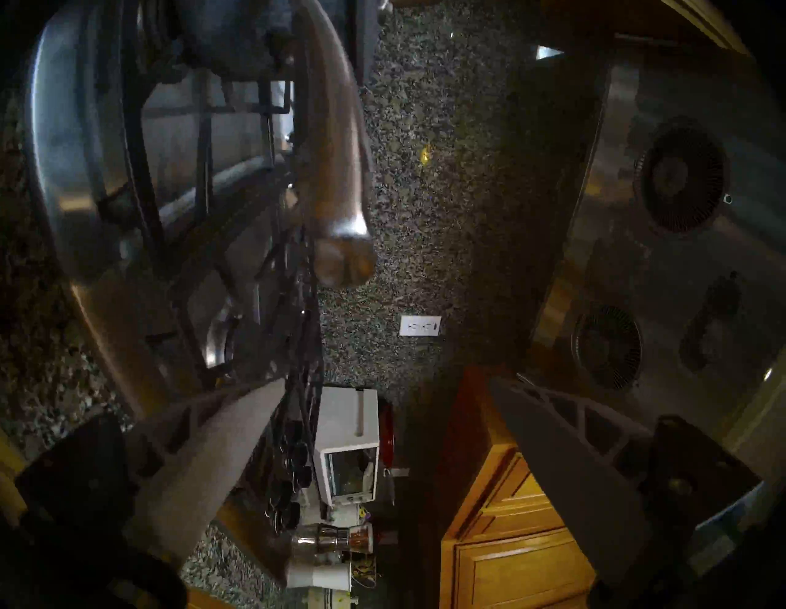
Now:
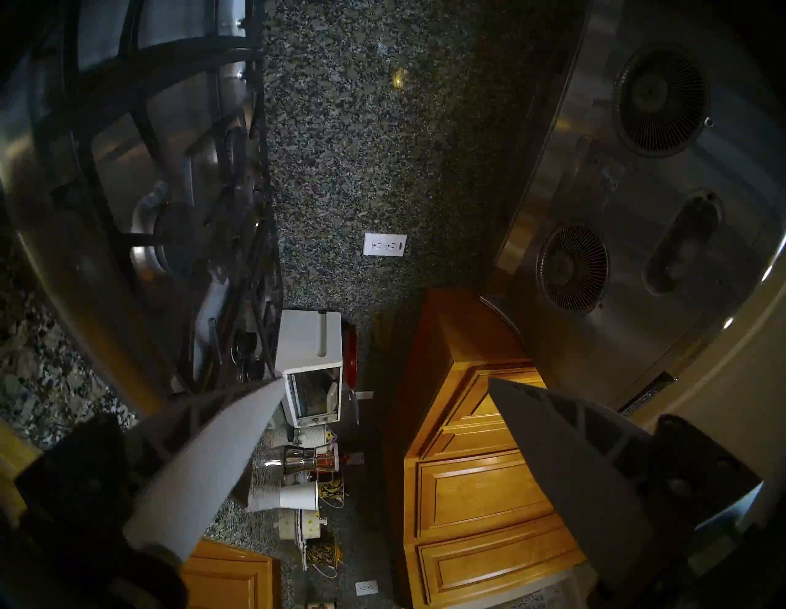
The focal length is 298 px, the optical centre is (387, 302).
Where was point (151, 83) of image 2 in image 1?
[227, 234]
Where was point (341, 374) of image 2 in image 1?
[377, 453]
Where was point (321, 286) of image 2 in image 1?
[358, 364]
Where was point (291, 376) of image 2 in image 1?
[329, 455]
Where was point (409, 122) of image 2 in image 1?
[440, 218]
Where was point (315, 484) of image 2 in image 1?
[348, 565]
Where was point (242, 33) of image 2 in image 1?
[290, 147]
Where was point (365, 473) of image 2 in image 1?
[400, 554]
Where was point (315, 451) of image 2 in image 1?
[348, 531]
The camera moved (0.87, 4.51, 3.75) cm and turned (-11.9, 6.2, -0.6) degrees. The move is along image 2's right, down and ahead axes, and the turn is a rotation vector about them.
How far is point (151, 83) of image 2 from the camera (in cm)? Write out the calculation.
Same point in image 1: (227, 234)
Lens distortion: too large to triangulate
Depth ≈ 15.2 cm
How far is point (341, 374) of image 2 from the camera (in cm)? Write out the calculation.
Same point in image 1: (377, 453)
Lens distortion: small
Corrected for the turn = (377, 453) rotated by (11.9, -6.2, 0.6) degrees = (345, 382)
Shift in y = 382 − 374 = 8 px, too small to triangulate
Depth ≈ 84.7 cm
